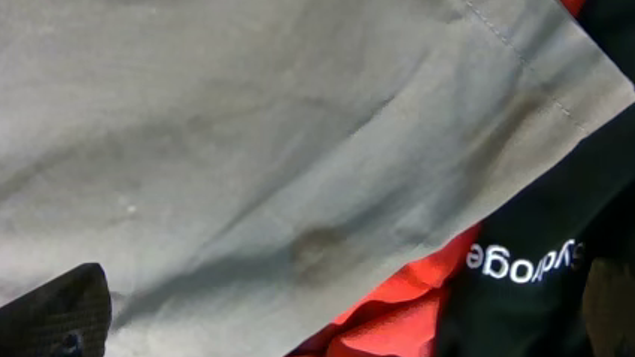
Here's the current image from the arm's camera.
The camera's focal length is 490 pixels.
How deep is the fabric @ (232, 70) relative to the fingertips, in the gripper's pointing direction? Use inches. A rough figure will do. Estimated 4 inches.
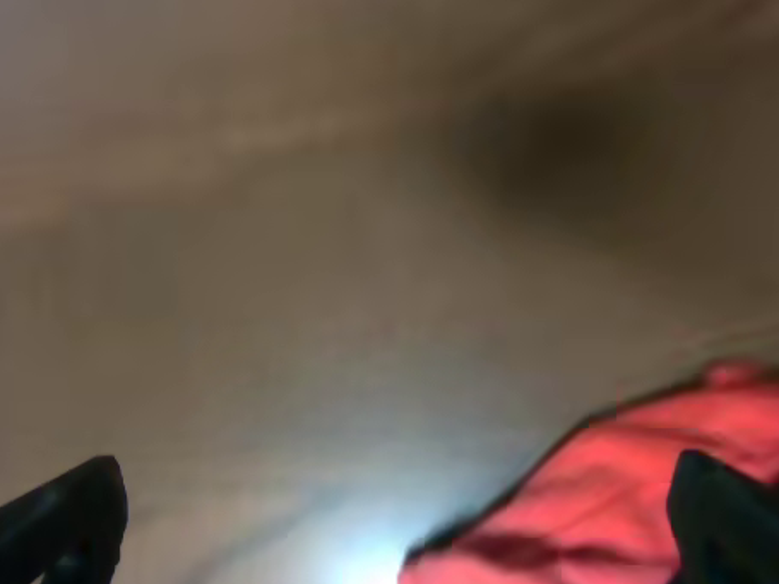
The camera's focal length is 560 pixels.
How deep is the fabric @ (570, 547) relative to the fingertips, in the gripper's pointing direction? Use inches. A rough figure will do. Estimated 4 inches.
